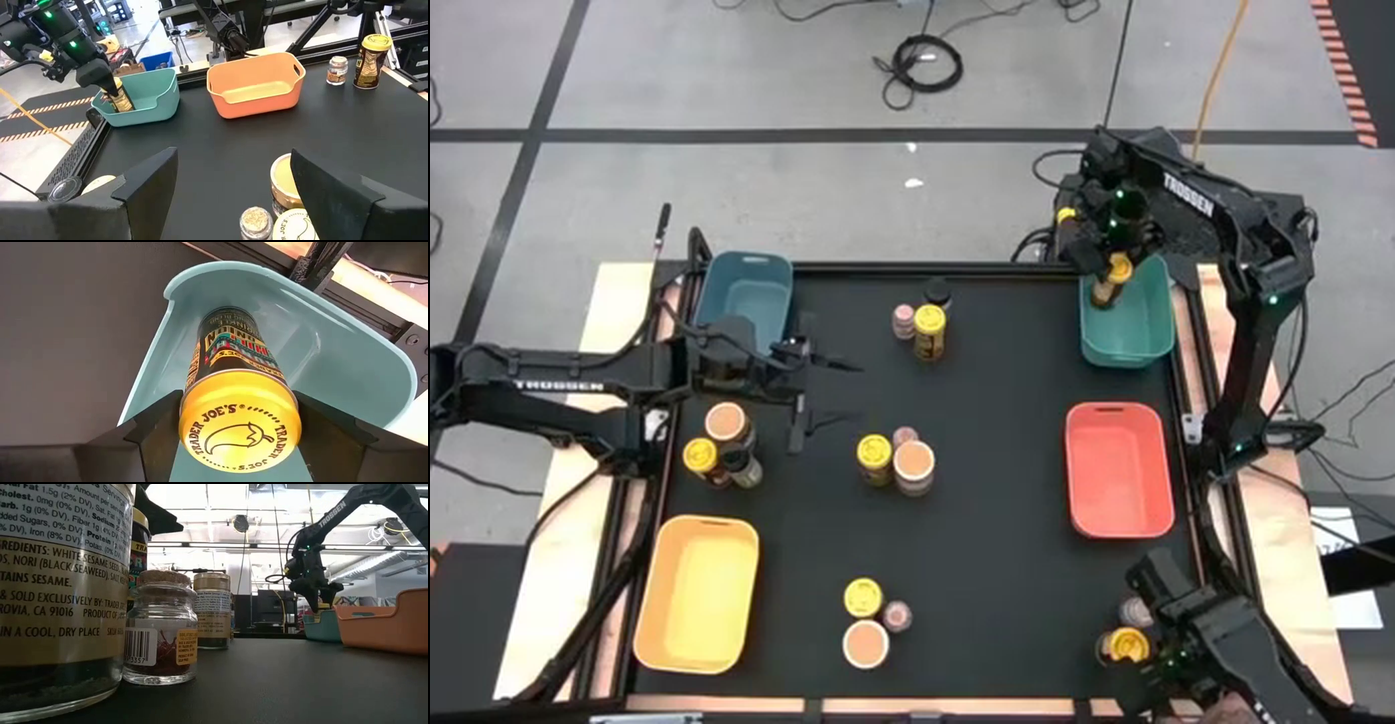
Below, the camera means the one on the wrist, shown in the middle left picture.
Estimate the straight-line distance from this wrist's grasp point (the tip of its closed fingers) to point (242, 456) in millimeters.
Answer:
32

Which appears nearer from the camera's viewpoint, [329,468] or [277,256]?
[329,468]

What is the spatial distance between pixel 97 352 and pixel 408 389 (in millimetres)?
221

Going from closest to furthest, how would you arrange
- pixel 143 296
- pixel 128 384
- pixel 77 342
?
pixel 143 296, pixel 77 342, pixel 128 384

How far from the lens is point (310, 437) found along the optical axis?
8.1cm

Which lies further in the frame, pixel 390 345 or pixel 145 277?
pixel 145 277

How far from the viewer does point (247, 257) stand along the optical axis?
5.88 inches

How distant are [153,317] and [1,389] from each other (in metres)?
0.176

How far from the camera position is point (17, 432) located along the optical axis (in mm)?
242

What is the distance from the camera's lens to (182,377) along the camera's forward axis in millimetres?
197

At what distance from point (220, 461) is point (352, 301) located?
15.6cm

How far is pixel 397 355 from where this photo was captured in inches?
4.10

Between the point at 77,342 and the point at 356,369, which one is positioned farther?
the point at 77,342

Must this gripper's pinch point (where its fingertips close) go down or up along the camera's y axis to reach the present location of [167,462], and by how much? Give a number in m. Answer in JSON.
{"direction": "down", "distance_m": 0.019}

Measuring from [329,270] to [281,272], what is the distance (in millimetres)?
31

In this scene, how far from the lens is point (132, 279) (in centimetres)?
15.8

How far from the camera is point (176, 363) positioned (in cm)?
18.9

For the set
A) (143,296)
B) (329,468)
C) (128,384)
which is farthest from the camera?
(128,384)

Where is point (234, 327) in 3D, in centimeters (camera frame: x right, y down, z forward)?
(1.1, -2.0, 12.2)

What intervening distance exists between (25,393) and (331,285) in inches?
11.57

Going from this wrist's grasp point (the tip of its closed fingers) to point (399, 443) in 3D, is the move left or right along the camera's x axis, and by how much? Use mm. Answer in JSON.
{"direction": "right", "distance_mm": 42}

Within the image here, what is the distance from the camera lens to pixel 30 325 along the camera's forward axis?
0.581 ft

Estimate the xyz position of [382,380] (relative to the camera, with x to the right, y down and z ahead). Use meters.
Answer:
(0.098, 0.010, 0.125)

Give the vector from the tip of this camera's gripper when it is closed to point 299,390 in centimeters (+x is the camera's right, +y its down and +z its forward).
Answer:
(6.5, 0.6, 8.2)

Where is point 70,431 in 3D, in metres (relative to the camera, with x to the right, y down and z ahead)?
(-0.162, 0.077, 0.240)

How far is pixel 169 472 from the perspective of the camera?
8.7cm

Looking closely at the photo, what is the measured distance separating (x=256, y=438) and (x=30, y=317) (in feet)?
0.658
